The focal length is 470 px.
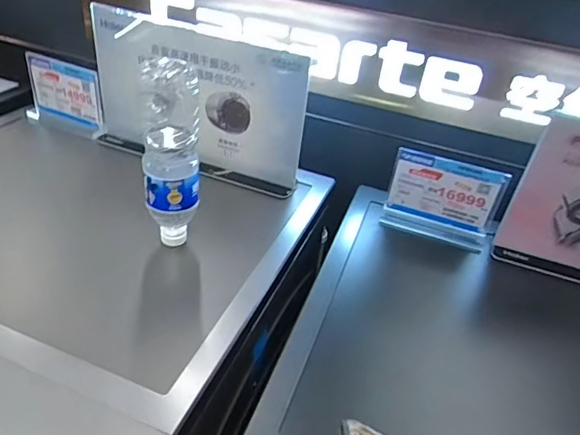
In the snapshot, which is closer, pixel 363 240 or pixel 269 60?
pixel 269 60

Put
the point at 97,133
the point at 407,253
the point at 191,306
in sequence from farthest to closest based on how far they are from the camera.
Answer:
1. the point at 97,133
2. the point at 407,253
3. the point at 191,306

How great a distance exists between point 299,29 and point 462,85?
0.286 m

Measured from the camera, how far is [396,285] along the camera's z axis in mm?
800

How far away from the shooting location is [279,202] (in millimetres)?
743

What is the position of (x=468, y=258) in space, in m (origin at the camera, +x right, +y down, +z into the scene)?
(0.257, 0.059, 0.680)

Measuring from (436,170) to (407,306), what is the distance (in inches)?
10.59

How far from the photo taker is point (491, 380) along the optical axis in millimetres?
801

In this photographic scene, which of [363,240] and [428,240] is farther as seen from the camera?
[363,240]

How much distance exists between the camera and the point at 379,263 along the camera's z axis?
2.583ft

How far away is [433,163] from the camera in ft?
2.186

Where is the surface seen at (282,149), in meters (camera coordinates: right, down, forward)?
(-0.012, -0.104, 0.722)

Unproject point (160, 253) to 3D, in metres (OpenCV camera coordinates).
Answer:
(-0.167, 0.047, 0.607)

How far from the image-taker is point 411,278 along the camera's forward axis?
0.769 m

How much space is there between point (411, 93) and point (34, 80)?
0.667m

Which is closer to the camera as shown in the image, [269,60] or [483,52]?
[269,60]

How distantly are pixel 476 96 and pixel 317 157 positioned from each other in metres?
0.309

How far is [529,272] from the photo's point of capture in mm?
648

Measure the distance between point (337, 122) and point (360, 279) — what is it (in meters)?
0.295

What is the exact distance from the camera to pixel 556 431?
774 mm

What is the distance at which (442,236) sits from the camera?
2.231 ft

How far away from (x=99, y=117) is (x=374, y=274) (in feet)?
1.803

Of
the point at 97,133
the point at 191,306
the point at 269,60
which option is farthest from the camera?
the point at 97,133
